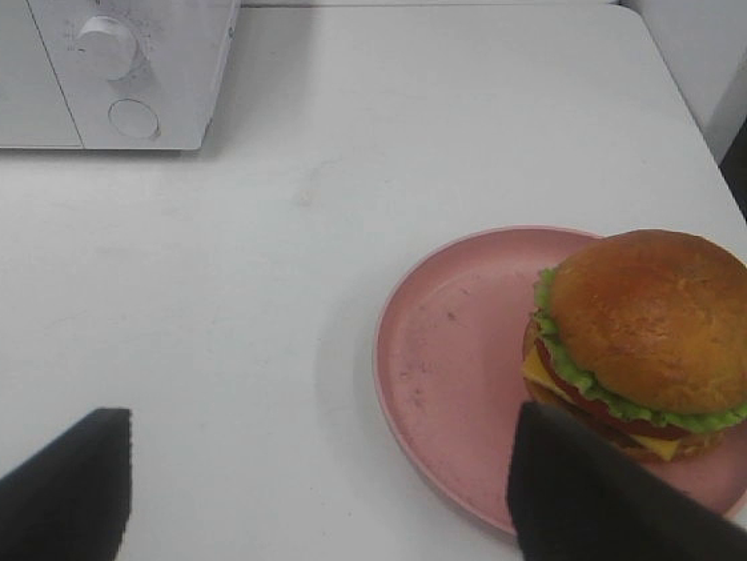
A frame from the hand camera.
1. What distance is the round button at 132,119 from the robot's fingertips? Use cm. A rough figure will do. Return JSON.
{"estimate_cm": 43}
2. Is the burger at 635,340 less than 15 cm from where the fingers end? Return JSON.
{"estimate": false}
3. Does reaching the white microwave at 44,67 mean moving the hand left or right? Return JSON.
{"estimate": "left"}
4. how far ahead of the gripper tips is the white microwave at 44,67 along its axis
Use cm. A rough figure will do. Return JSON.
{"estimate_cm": 39}
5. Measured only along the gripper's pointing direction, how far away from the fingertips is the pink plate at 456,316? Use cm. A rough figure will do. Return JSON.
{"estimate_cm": 28}
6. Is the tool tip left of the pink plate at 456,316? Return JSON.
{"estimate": true}
